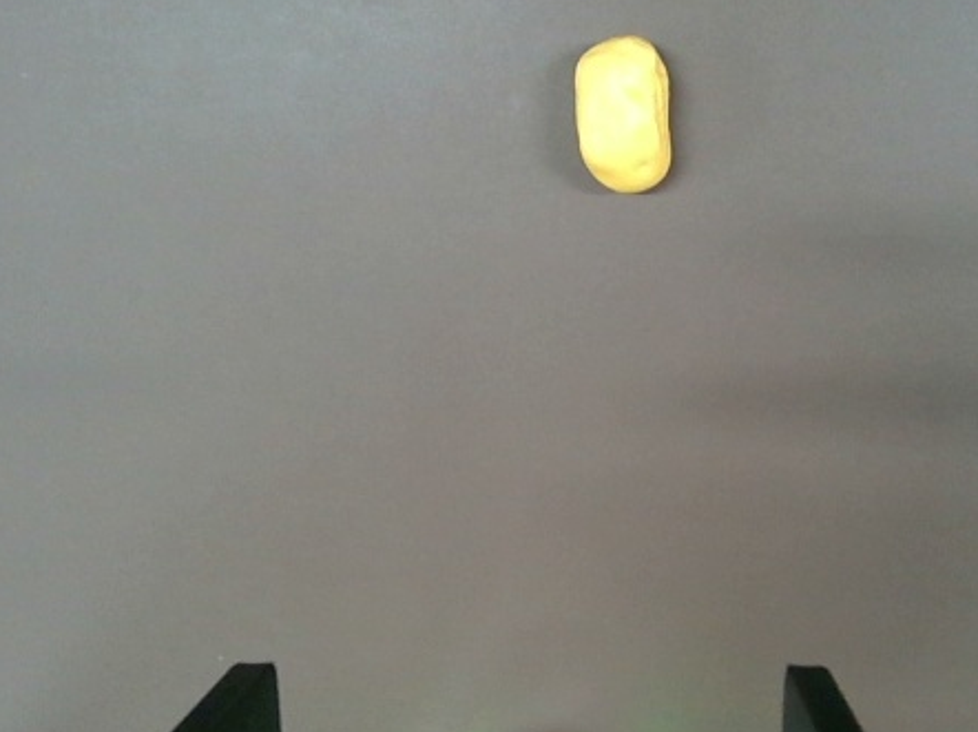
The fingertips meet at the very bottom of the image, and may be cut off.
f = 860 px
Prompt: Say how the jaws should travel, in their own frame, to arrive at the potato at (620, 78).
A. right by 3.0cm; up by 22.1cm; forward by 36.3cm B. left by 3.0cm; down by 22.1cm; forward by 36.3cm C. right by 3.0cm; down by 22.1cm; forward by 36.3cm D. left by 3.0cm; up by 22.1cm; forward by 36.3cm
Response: A. right by 3.0cm; up by 22.1cm; forward by 36.3cm

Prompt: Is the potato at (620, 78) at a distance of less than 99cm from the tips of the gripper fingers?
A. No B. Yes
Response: B. Yes

